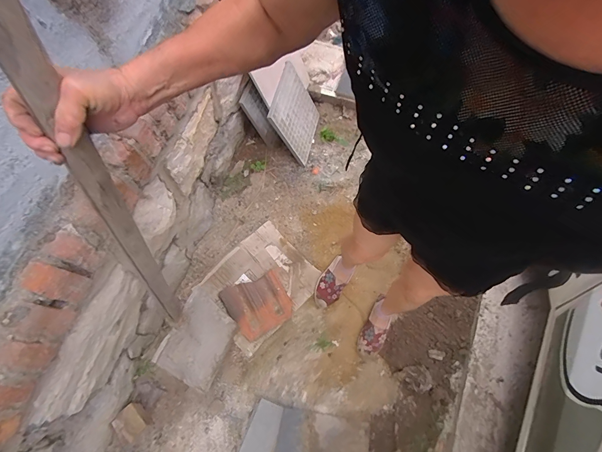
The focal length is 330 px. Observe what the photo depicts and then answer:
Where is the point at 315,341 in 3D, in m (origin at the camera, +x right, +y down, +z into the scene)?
(0.053, 0.428, 1.226)

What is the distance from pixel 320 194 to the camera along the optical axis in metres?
1.471

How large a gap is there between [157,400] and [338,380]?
0.606 m

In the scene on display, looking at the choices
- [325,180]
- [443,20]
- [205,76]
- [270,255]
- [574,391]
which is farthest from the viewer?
[325,180]

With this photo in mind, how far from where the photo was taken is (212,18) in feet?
1.225

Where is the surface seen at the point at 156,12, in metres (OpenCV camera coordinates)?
(-0.359, -0.529, 0.819)

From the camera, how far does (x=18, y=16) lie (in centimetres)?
25.1

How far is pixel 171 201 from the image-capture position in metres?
0.999

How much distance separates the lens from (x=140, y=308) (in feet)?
3.321

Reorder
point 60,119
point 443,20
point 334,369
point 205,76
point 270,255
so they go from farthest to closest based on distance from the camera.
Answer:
point 270,255 > point 334,369 > point 205,76 > point 60,119 > point 443,20

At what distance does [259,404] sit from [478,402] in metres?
0.769

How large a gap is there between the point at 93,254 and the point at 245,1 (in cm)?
60.1

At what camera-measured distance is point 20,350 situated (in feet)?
1.968

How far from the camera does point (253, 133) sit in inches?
61.78

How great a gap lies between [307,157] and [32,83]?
50.32 inches

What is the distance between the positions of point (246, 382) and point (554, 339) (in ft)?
3.137

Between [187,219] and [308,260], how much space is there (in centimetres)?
48.8

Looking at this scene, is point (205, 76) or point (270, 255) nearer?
point (205, 76)

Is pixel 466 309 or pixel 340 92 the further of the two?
pixel 340 92

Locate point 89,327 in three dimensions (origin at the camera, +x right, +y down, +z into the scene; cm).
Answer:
(-51.2, 24.4, 79.8)

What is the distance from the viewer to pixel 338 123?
5.360 ft

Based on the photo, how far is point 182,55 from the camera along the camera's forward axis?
0.367 metres

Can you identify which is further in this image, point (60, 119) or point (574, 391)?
point (574, 391)
